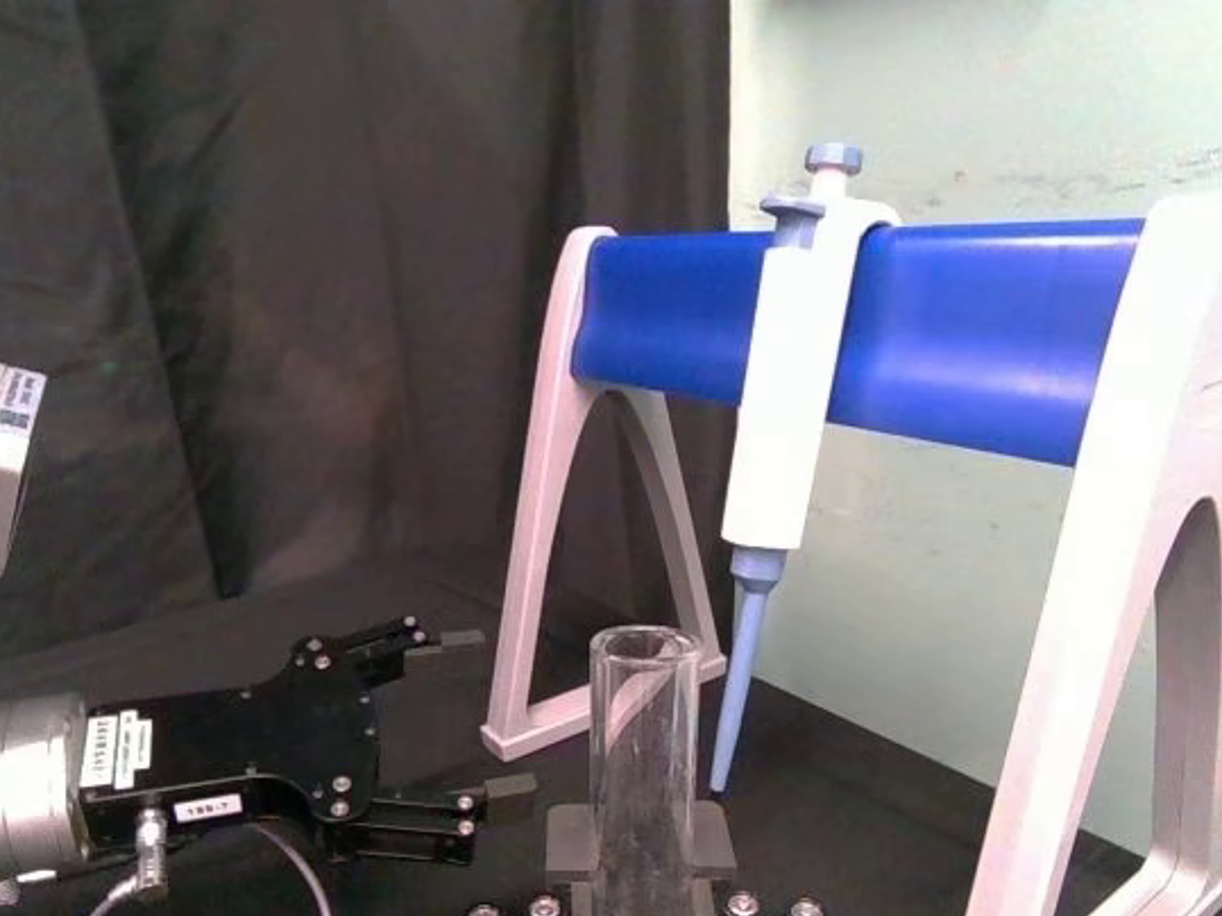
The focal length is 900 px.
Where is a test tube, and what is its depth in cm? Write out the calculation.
Location: (642, 667)
Edges: (594, 820), (689, 821)
Size in the image = √((689 − 594)² + (821 − 820)²) = 95 px
Physical size ≈ 1.5 cm
Distance from the camera = focal length × physical size ÷ size in the image = 900 × 1.5 ÷ 95 = 14.2 cm
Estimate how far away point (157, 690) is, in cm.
60.0
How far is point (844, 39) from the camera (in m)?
0.704
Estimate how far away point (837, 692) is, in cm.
91.8
